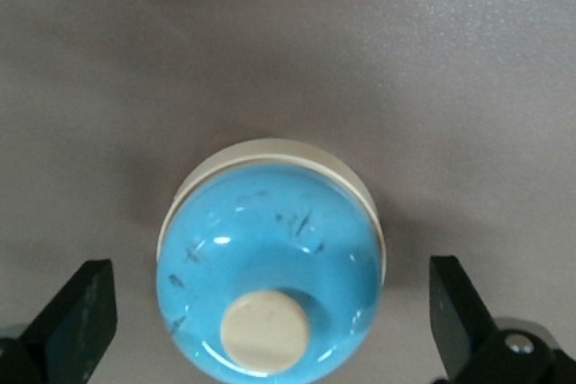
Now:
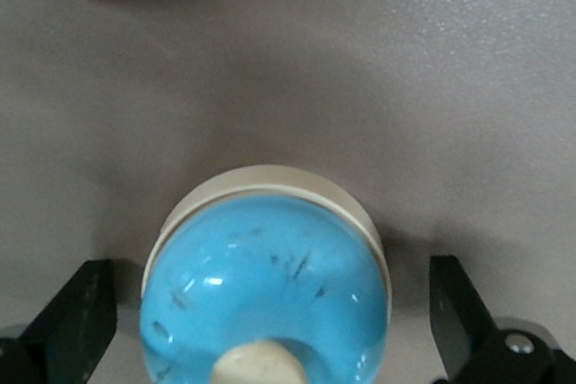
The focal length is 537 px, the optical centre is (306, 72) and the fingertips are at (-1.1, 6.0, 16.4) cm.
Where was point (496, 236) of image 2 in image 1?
[482, 205]
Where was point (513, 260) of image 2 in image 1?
[498, 228]
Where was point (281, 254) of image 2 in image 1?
[285, 213]
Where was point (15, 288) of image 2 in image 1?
[36, 260]
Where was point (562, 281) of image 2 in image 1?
[545, 248]
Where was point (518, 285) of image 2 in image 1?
[505, 256]
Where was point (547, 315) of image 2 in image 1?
[534, 289]
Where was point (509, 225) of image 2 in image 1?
[494, 194]
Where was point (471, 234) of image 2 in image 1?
[459, 203]
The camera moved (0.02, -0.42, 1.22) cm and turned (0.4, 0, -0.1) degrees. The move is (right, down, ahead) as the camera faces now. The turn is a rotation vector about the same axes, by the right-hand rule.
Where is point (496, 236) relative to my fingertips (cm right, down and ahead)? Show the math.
Match in image 1: (482, 205)
Lens distortion: small
Corrected for the turn = (482, 205) rotated by (-0.4, 0, 0.1) degrees = (482, 209)
Disparity in y = 209 - 236 = -27 px
Pixels from centre = 209 - 72 = 137 px
Depth = (focal length × move down - pixels from centre × move ahead) / disparity = (537 × (-0.42) - 137 × 1.22) / (-27) = (-225.54 - 167.14) / (-27) = -392.68 / (-27) = 14.5 cm
Right of the camera = (x - centre x) × depth / focal length = (496 - 306) × 14.5 / 537 = 5.1 cm
Down from the camera = (y - centre y) × depth / focal length = (236 - 72) × 14.5 / 537 = 4.4 cm
From the fingertips = (right, down, depth) - fingertips = (5.1, 4.4, 14.5) - (-1.1, 6.0, 16.4) = (6.2, -1.6, -1.9) cm
Between the fingers? no
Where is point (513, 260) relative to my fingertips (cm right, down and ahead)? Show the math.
Match in image 1: (498, 228)
Lens distortion: small
Corrected for the turn = (498, 228) rotated by (-0.4, 0, 0.1) degrees = (498, 232)
Disparity in y = 232 - 260 = -28 px
Pixels from centre = 232 - 72 = 160 px
Depth = (focal length × move down - pixels from centre × move ahead) / disparity = (537 × (-0.42) - 160 × 1.22) / (-28) = (-225.54 - 195.2) / (-28) = -420.74 / (-28) = 15.0 cm
Right of the camera = (x - centre x) × depth / focal length = (513 - 306) × 15.0 / 537 = 5.8 cm
Down from the camera = (y - centre y) × depth / focal length = (260 - 72) × 15.0 / 537 = 5.3 cm
From the fingertips = (right, down, depth) - fingertips = (5.8, 5.3, 15.0) - (-1.1, 6.0, 16.4) = (6.9, -0.7, -1.4) cm
Between the fingers? no
